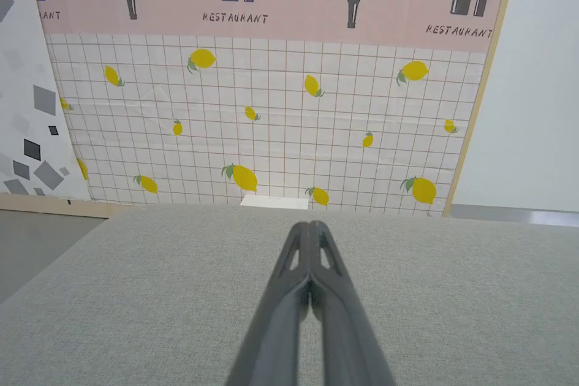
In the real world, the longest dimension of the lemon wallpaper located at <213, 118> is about 126.4 centimetres.
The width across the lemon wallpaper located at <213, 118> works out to 46.8 centimetres.
